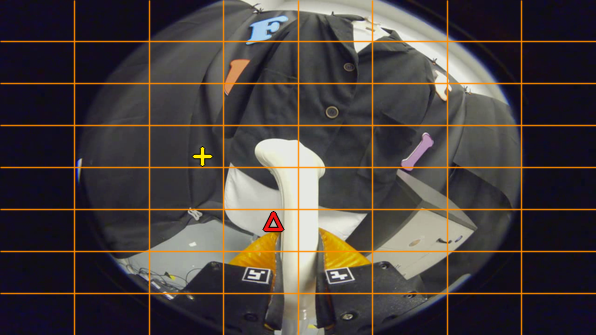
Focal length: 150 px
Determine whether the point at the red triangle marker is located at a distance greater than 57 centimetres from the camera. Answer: No.
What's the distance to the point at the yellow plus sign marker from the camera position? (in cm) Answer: 82.2 centimetres.
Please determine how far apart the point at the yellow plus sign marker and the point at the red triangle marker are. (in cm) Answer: 81.7 centimetres.
